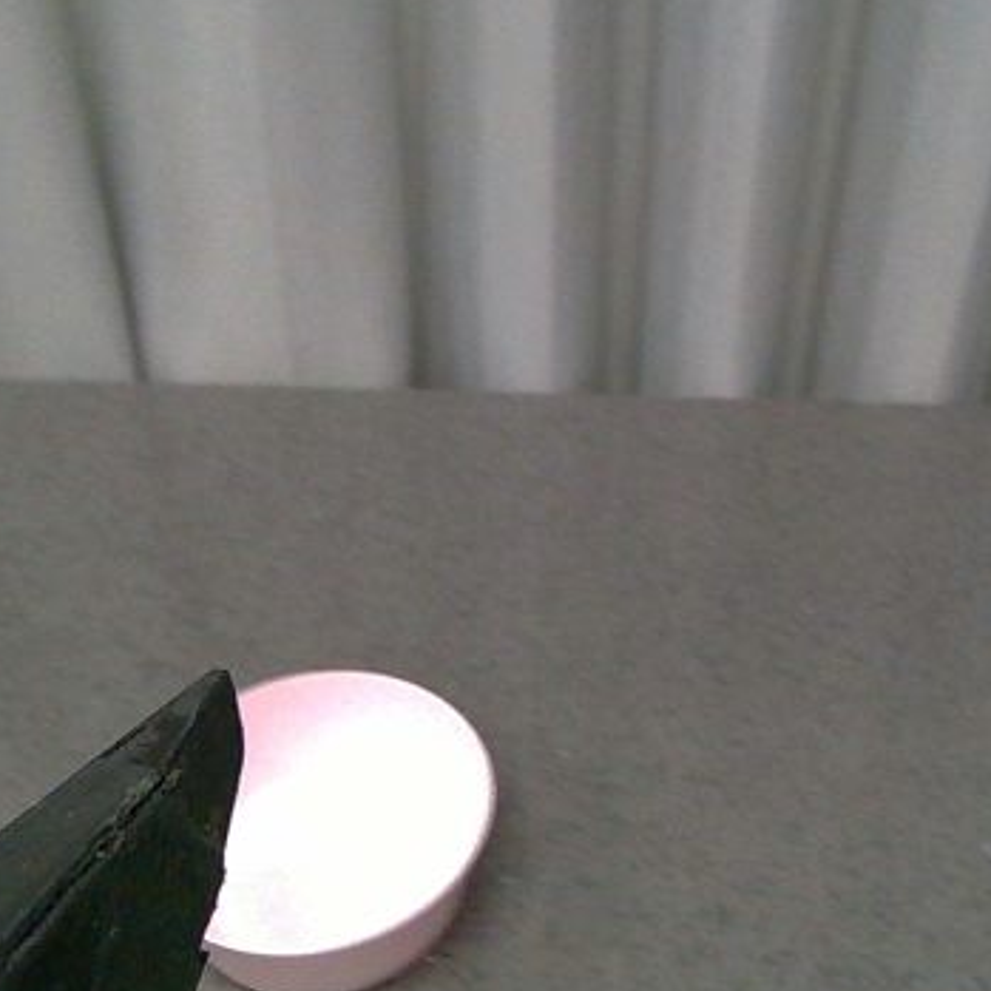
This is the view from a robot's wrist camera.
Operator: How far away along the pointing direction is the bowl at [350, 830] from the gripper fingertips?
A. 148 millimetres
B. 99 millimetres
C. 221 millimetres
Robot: C
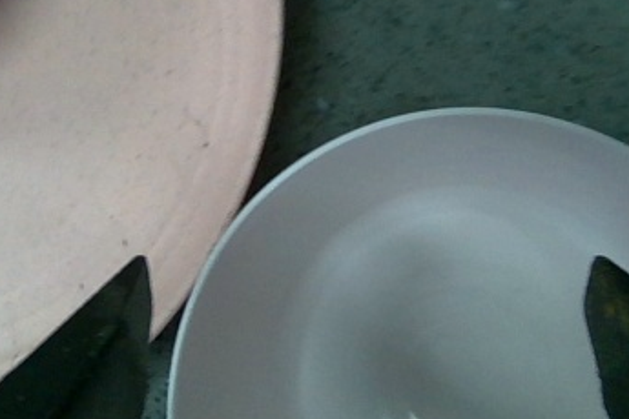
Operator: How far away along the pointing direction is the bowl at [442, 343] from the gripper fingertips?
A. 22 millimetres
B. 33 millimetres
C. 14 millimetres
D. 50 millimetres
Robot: D
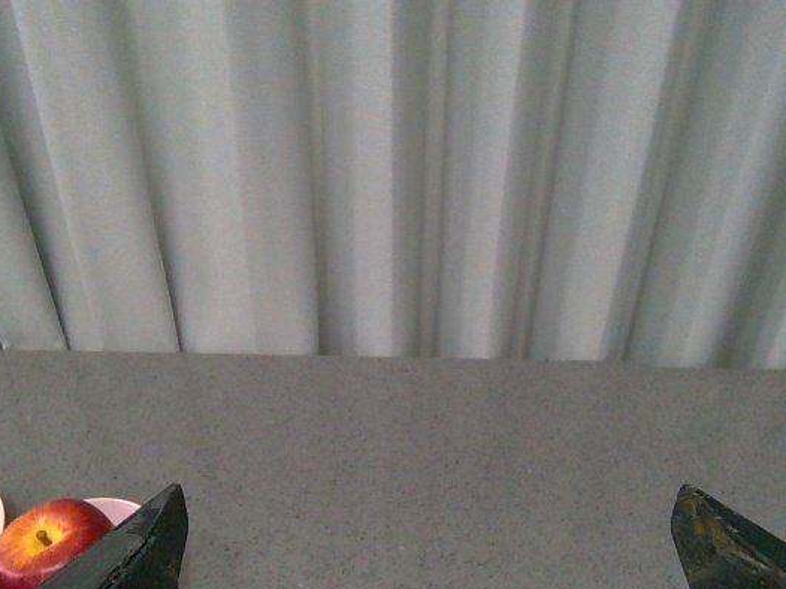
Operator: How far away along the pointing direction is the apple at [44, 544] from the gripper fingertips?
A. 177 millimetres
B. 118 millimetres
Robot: A
